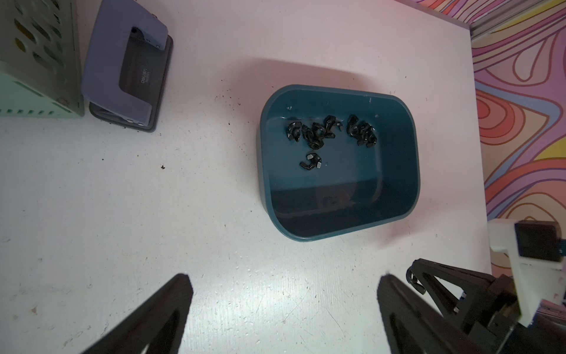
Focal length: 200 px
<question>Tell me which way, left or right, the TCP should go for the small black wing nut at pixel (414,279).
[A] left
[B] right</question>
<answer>B</answer>
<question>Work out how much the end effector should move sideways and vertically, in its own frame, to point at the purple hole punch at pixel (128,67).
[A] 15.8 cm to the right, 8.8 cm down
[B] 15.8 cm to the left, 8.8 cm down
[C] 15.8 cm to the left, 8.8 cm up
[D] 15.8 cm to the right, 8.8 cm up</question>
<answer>C</answer>
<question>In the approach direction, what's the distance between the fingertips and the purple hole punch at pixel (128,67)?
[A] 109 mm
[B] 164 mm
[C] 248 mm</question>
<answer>B</answer>
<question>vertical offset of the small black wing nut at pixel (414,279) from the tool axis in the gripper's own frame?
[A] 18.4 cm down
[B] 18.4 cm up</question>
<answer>A</answer>
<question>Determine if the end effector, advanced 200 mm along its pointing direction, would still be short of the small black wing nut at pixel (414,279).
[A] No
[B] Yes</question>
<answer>A</answer>
